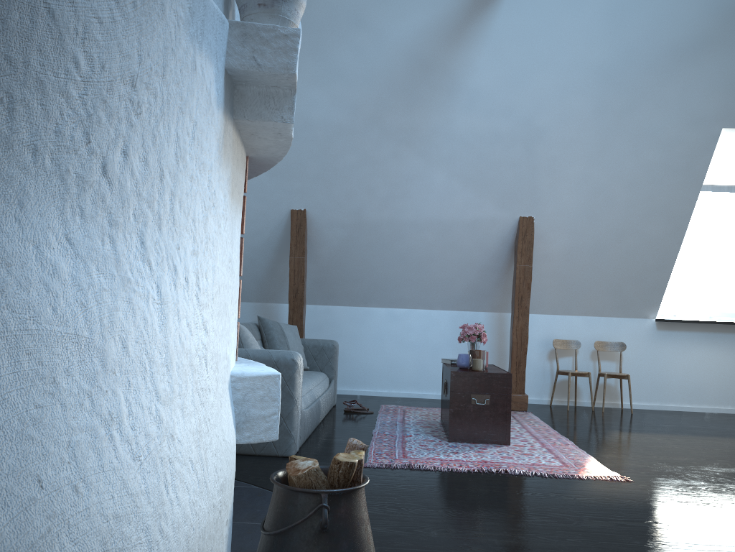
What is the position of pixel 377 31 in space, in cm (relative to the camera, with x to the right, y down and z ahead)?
(8, -199, 519)

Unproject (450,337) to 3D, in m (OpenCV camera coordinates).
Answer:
(0.89, 0.66, 6.86)

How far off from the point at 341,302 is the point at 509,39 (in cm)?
316

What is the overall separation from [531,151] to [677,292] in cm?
1825

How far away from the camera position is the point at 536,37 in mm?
5126

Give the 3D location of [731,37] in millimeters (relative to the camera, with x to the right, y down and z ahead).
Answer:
(2875, -1883, 5023)

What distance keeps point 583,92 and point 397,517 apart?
4.08 meters

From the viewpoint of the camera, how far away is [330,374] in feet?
19.3

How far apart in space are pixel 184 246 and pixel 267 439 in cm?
73

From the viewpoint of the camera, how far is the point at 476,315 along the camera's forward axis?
6864 mm

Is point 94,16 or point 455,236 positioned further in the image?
point 455,236

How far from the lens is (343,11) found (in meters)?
5.11

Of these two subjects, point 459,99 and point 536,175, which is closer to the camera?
point 459,99

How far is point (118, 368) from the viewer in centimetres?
110

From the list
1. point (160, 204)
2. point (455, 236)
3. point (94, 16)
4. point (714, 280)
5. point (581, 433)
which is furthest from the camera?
point (714, 280)

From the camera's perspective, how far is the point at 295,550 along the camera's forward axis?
1904 mm

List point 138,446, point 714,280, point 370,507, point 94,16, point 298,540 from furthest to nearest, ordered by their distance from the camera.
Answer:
point 714,280
point 370,507
point 298,540
point 94,16
point 138,446

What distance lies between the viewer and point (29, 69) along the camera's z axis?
105 centimetres

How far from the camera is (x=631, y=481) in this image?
349 cm

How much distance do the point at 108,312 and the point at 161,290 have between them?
0.19 metres

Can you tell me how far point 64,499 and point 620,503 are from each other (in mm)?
2820

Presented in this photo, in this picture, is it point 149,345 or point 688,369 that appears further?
point 688,369

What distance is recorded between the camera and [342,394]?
22.4 feet
